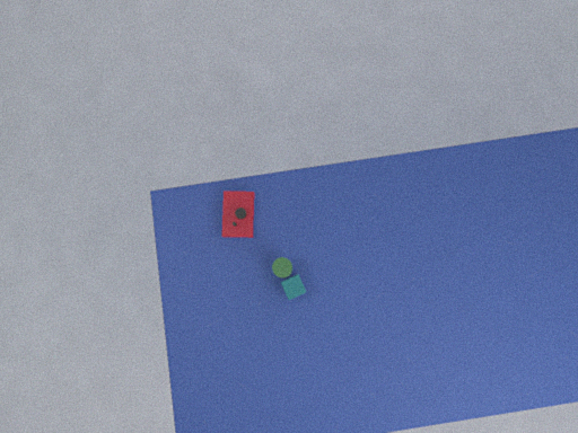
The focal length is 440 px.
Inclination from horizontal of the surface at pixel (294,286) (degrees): 0°
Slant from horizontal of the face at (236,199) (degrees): 0°
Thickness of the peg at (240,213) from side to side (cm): 2.2 cm
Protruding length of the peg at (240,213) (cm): 1.2 cm
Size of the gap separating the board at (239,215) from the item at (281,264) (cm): 6.6 cm
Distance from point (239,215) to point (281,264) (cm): 12.7 cm
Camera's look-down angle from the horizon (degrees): 81°
